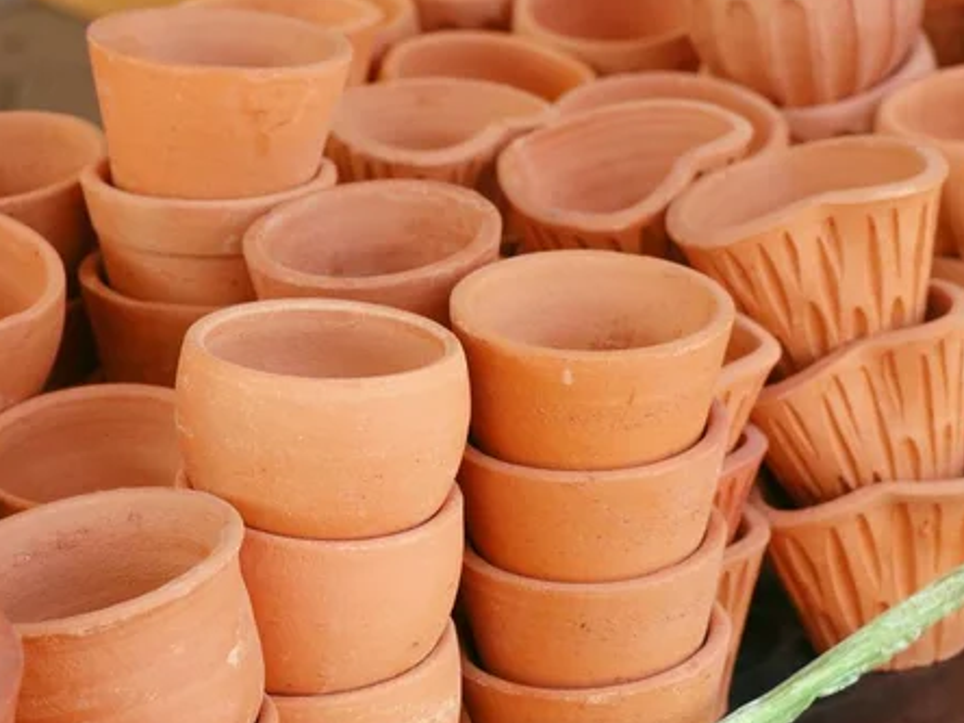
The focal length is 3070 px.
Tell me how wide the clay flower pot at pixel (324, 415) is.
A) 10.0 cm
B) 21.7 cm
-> A
